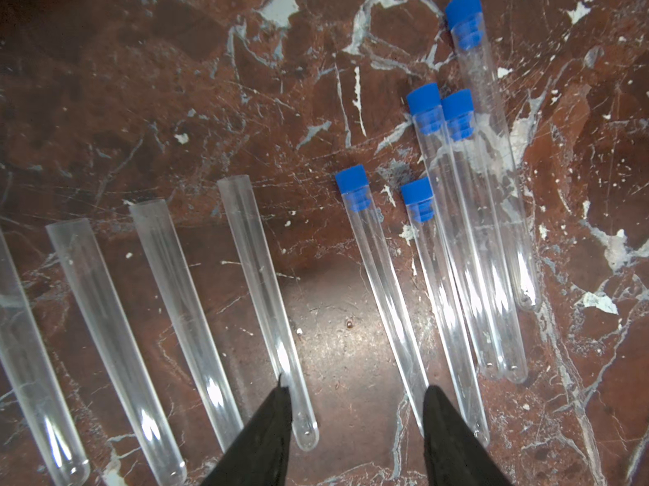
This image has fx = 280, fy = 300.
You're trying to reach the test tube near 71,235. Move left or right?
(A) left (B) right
A

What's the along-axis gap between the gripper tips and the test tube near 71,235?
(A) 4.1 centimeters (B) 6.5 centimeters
B

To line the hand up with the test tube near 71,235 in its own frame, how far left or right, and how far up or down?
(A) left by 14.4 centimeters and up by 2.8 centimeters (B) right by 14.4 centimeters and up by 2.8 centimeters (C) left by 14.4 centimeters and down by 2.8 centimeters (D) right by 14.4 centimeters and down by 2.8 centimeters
A

